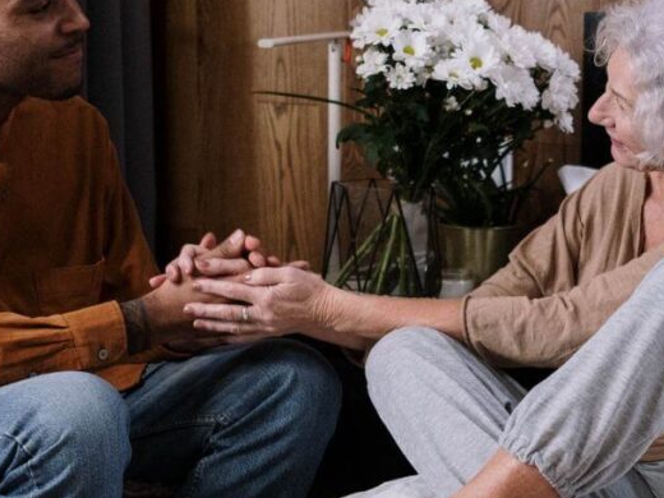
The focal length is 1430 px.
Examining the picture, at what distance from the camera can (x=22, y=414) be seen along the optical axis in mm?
1769

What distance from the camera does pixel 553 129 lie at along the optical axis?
106 inches

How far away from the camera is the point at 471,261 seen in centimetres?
248

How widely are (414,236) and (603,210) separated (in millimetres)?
368

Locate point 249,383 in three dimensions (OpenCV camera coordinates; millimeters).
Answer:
(-119, 195, 2070)

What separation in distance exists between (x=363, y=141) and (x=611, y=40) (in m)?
0.48

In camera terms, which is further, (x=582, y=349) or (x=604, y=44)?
(x=604, y=44)

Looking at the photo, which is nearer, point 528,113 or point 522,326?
point 522,326

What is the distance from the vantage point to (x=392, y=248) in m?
2.31

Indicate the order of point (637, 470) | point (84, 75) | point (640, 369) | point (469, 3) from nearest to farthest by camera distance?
1. point (640, 369)
2. point (637, 470)
3. point (469, 3)
4. point (84, 75)

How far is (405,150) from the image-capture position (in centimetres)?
235

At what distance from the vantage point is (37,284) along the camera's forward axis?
6.96 feet

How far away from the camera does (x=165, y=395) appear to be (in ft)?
6.77

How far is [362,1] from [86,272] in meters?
0.97

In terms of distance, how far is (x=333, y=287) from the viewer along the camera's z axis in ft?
6.87

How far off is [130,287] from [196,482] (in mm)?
360

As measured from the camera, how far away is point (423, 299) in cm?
209

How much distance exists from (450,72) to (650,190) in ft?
1.21

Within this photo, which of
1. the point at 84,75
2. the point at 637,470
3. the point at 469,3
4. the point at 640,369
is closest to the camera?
the point at 640,369

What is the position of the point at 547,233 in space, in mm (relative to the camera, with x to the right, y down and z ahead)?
(322, -24, 2138)

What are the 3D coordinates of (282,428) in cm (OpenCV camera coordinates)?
(-7, 26, 205)

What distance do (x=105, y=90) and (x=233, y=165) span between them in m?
0.36

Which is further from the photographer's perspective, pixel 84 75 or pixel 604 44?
pixel 84 75
